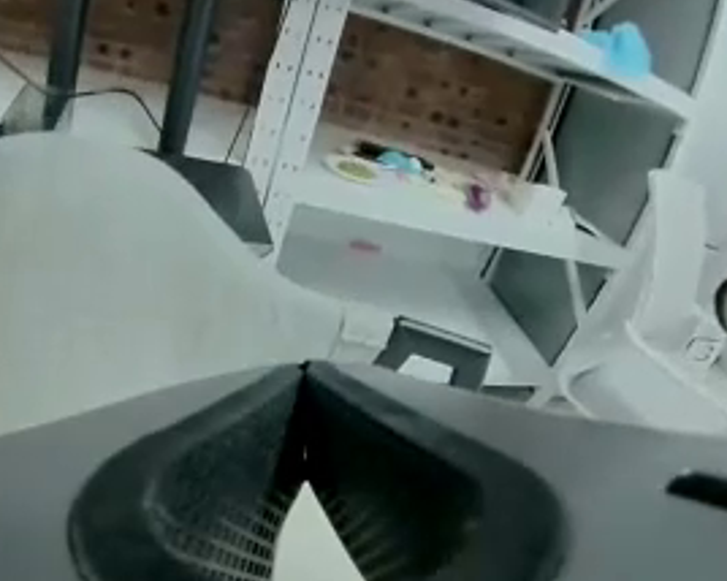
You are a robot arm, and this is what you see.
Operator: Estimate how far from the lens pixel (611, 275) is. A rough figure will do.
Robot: 111 cm
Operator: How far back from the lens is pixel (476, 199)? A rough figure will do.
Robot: 89 cm
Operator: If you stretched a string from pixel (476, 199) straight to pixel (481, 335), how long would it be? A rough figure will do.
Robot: 56 cm
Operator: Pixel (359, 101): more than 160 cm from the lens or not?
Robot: no
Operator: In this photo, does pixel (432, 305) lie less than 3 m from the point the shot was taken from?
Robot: yes
